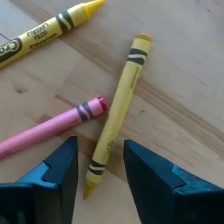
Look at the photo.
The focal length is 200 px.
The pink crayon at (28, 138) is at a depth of 10.3 cm.
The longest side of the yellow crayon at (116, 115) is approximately 9.2 cm.
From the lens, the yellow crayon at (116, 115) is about 10.4 cm away.
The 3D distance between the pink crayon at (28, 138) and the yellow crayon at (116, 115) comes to 4.6 cm.
